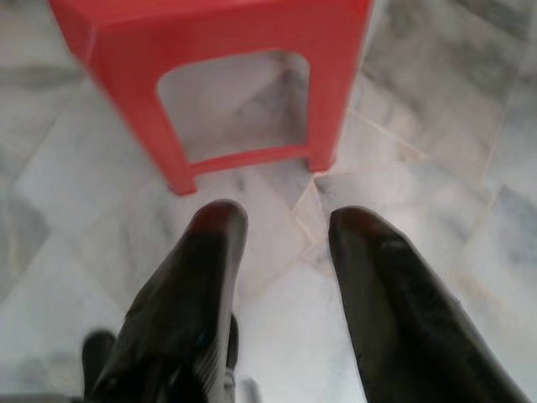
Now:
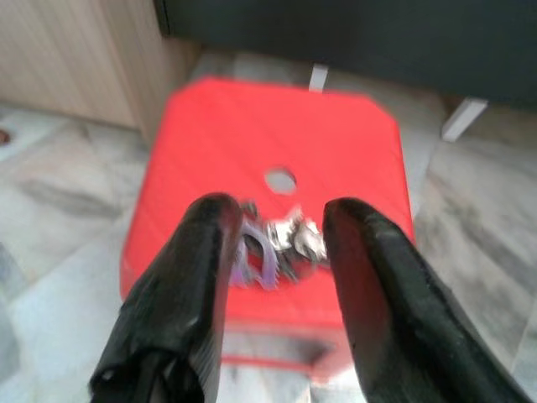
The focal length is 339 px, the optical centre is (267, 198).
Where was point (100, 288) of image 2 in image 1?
[93, 149]
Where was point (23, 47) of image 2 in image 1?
out of view
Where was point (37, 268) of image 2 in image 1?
[25, 148]
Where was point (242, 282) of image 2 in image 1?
out of view
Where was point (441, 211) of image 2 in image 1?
out of view
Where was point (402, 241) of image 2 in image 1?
on the gripper
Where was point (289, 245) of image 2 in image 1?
out of view
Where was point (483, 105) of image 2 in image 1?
out of view
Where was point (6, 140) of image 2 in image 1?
out of view
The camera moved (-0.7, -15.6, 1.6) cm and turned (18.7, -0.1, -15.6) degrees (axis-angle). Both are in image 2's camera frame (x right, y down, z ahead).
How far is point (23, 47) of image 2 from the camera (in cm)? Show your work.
In image 1: out of view, so can't triangulate
Depth ≈ 63.9 cm
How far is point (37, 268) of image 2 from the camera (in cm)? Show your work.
In image 1: (25, 148)
Lens distortion: small
Corrected for the turn = (25, 148) rotated by (-18.7, 0.1, 15.6) degrees = (39, 196)
Shift in y = 196 − 268 = -72 px
Pixels from centre = 196 − 198 = -2 px
Depth = (focal length × move down − pixels from centre × move ahead) / shift = (339 × (-15.6) − (-2) × 1.6) / (-72) = (-5288.4 − (-3.2)) / (-72) = -5285.2 / (-72) = 73.4 cm
